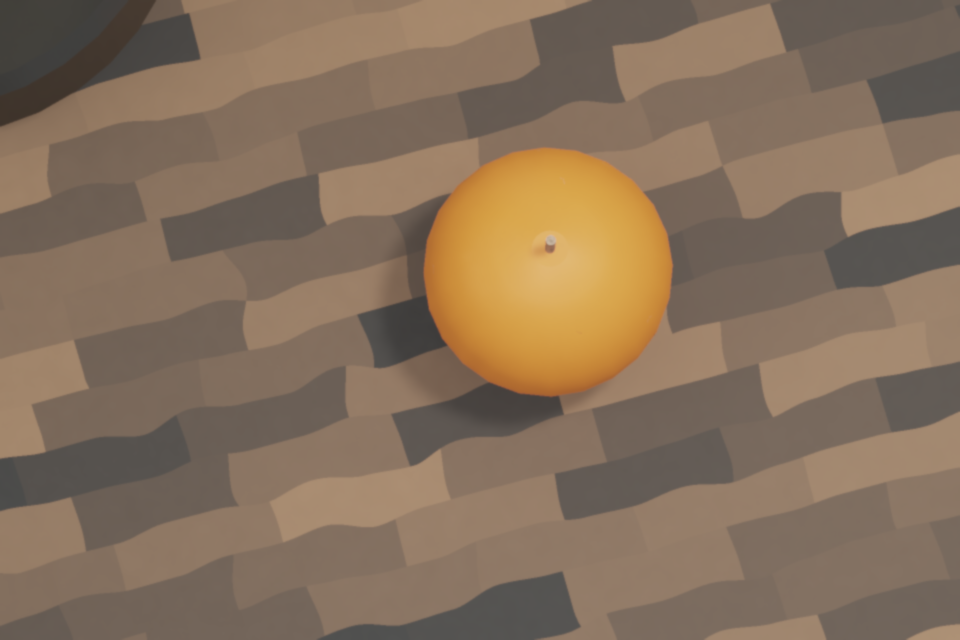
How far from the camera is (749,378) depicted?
0.847 metres

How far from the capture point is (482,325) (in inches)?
31.50

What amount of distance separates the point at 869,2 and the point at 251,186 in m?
0.170

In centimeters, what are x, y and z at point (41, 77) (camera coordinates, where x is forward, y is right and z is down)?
(83.0, -11.1, -6.2)

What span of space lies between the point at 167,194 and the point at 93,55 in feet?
0.137

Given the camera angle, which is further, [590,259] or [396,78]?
[396,78]

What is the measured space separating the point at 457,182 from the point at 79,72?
0.102 meters

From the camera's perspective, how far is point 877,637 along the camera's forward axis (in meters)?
0.835

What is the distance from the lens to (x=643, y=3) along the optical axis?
865 mm

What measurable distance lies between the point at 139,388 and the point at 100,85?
0.082 meters

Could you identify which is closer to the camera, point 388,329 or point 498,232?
point 498,232

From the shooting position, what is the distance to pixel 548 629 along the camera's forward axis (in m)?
0.835

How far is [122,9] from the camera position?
2.736 feet

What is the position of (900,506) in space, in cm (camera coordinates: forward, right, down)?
(84.1, 10.8, 4.8)

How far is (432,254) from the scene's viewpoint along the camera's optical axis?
81.2 cm

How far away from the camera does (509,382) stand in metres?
0.812

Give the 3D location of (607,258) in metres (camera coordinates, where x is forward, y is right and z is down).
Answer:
(0.796, 0.031, -0.015)

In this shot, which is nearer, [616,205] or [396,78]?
[616,205]

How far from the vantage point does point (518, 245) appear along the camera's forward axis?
795 millimetres

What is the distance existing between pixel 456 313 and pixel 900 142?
136 mm

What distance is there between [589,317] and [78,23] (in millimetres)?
152
